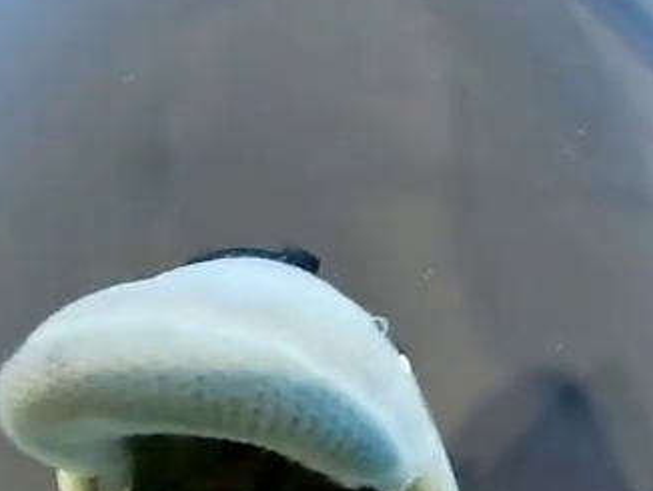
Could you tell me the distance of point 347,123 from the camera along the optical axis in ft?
0.596

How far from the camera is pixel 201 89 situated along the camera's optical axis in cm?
18.5

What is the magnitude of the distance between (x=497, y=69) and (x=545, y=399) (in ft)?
0.537

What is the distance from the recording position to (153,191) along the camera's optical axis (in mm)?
165

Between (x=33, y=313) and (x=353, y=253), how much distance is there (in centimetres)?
13.5

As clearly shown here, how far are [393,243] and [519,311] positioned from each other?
0.059 m

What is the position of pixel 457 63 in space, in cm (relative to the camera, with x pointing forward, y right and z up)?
(20.1, 7.1, 9.5)

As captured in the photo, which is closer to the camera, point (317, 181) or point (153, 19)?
point (317, 181)

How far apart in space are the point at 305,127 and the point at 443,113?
6.5 cm

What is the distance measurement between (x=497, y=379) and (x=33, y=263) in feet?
0.648

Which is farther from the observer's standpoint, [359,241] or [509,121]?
[509,121]

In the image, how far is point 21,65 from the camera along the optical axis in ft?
0.634

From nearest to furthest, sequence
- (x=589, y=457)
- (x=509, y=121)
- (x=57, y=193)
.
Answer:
(x=589, y=457) < (x=57, y=193) < (x=509, y=121)

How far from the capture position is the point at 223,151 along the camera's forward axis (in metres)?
0.173

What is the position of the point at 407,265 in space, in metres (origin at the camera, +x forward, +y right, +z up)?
(0.160, 0.031, -0.007)

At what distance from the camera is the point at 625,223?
176 mm

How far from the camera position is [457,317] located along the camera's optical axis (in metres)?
0.154

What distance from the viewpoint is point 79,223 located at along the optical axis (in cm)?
15.9

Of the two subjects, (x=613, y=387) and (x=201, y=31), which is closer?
(x=613, y=387)

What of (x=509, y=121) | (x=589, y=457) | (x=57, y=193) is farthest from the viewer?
(x=509, y=121)

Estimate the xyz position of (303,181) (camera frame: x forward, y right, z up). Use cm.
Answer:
(17.0, -0.9, 2.6)

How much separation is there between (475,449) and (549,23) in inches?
10.13

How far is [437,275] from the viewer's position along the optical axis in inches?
6.29
